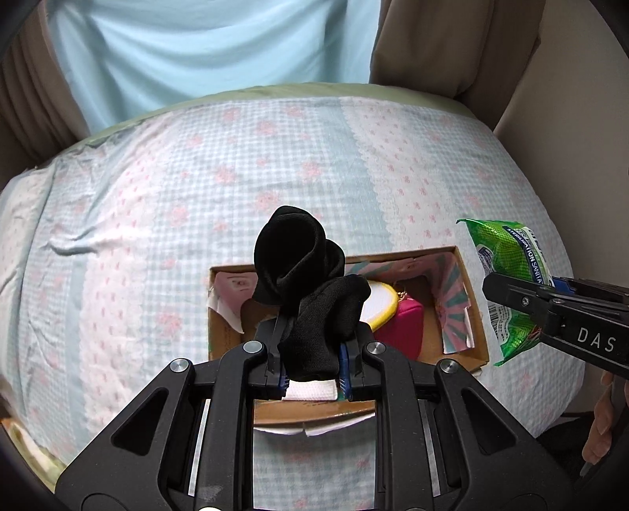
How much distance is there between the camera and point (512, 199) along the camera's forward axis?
0.465 m

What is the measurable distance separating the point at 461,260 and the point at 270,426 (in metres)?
0.304

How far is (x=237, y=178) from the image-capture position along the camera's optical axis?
441 millimetres

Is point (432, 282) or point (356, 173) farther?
point (356, 173)

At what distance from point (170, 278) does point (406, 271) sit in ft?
1.211

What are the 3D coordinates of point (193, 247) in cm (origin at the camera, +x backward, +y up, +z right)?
(-37.2, -1.3, -20.5)

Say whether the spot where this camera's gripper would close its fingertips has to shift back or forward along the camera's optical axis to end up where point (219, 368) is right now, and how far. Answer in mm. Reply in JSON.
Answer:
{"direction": "back", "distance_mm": 66}

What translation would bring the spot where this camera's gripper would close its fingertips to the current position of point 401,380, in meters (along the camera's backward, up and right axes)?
(0.071, -0.007, 0.026)

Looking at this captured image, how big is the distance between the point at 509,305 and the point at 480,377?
12.07 inches

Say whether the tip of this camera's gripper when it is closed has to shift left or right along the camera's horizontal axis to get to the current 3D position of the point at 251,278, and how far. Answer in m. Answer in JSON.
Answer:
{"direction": "left", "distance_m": 0.076}

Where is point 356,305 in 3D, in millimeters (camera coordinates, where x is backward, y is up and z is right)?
(-94, -26, 17)

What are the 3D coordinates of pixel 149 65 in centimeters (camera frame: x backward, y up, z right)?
(-57.7, 67.3, -63.6)

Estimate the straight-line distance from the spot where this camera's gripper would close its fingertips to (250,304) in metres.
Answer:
0.225

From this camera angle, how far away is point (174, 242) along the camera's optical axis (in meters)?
0.373

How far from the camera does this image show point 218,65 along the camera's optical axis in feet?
2.242

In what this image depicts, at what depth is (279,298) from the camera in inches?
3.76

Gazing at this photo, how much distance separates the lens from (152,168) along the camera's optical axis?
45.0 cm

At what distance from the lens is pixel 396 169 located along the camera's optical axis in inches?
18.56

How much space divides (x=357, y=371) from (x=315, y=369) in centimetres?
1.8

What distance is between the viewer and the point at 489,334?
12.69 inches

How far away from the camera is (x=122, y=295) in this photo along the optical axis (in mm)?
320

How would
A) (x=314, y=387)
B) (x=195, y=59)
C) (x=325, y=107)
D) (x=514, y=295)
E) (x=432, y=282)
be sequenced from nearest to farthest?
(x=514, y=295), (x=314, y=387), (x=432, y=282), (x=325, y=107), (x=195, y=59)

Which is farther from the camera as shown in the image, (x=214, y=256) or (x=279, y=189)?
(x=279, y=189)

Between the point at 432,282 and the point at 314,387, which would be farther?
the point at 432,282

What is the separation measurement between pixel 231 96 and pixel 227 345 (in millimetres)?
639

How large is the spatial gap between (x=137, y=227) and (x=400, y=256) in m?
0.465

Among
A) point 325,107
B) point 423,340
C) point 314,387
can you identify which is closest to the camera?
point 314,387
